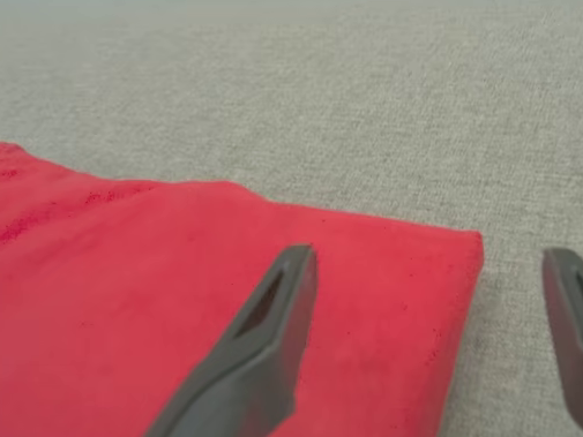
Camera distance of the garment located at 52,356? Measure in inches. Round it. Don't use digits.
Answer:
six inches
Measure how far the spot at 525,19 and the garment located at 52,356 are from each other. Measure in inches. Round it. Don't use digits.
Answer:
ten inches
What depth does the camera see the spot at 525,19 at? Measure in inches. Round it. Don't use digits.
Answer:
eleven inches
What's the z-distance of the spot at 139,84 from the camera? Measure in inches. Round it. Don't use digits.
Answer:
fourteen inches
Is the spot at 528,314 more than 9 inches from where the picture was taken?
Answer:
no
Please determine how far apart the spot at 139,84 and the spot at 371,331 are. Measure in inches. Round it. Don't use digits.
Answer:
eleven inches
